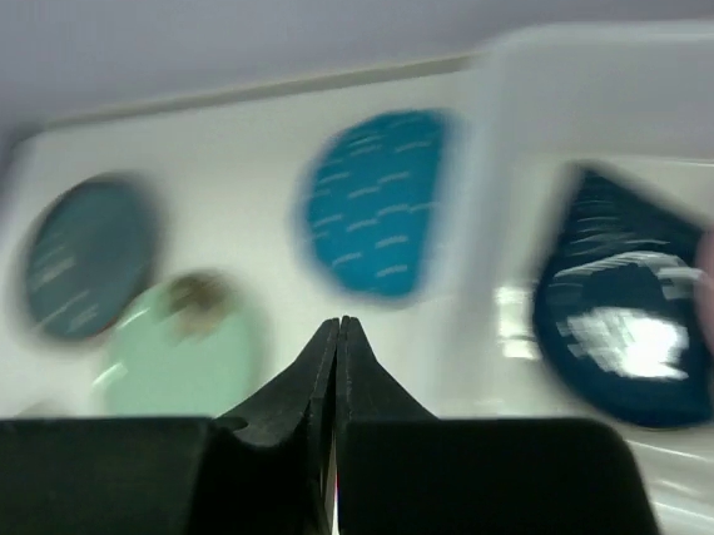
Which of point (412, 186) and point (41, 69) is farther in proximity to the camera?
point (41, 69)

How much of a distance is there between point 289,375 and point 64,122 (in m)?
0.817

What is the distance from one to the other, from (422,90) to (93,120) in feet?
1.635

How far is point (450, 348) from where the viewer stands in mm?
315

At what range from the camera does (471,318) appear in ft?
1.153

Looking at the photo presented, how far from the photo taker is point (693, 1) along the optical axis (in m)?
0.433

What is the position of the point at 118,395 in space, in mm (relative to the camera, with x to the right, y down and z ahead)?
(-264, 141, 546)

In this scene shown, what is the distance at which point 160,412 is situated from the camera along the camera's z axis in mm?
519

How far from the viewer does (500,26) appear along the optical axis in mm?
488

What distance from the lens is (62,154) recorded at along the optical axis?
73.7cm

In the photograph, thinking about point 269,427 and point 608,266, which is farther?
point 608,266

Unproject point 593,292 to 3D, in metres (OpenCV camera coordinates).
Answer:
(0.174, 0.018, 0.361)

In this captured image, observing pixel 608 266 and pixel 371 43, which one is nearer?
pixel 608 266

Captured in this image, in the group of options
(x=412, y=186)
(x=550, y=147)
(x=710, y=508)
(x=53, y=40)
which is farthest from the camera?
(x=53, y=40)

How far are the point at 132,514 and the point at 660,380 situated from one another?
373 mm

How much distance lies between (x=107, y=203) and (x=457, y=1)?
0.479m

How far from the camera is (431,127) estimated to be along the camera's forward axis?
0.510 metres

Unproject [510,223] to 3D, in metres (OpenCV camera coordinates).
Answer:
(0.128, -0.037, 0.412)

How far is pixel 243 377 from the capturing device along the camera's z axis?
498 millimetres

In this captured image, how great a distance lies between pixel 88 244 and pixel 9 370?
18.6 cm

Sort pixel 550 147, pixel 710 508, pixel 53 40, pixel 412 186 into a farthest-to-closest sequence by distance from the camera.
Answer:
pixel 53 40 → pixel 412 186 → pixel 550 147 → pixel 710 508

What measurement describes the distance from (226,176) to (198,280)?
136 millimetres

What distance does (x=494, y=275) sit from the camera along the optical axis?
0.391 metres
